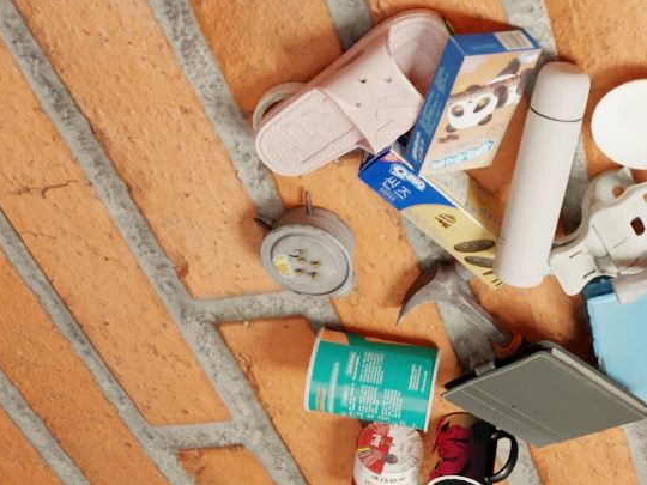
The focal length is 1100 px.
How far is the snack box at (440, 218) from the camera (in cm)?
113.4
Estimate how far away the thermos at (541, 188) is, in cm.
106.2
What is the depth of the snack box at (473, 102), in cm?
103.4
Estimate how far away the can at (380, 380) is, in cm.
129.9
